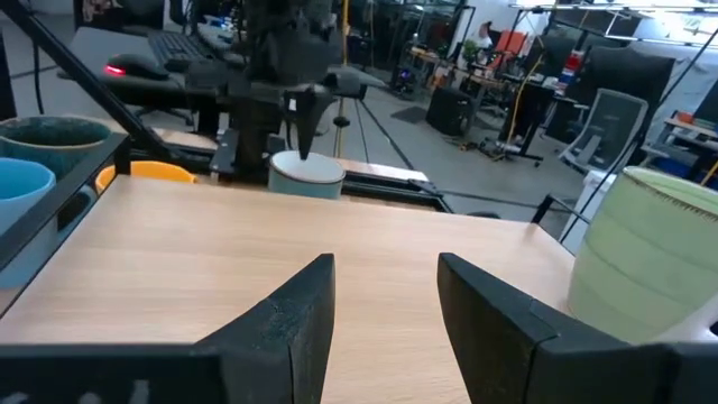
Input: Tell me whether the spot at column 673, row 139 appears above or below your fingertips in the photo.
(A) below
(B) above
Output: (B) above
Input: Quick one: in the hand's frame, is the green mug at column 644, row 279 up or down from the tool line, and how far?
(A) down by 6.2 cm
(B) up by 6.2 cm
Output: (A) down by 6.2 cm
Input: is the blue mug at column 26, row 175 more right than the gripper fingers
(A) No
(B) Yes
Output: (A) No
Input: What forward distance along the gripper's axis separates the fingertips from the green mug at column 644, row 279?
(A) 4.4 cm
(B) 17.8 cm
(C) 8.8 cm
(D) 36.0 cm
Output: (C) 8.8 cm
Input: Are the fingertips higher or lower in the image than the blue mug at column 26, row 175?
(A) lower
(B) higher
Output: (A) lower
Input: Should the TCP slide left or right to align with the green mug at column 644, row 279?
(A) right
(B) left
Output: (A) right
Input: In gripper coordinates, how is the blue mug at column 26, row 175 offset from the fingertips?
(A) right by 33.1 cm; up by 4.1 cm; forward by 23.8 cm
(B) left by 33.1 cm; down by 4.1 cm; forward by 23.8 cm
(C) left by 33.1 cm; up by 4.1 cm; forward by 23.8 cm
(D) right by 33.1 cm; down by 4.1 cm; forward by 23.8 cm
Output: (B) left by 33.1 cm; down by 4.1 cm; forward by 23.8 cm
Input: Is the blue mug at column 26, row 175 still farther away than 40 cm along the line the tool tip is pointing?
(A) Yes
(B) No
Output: (B) No
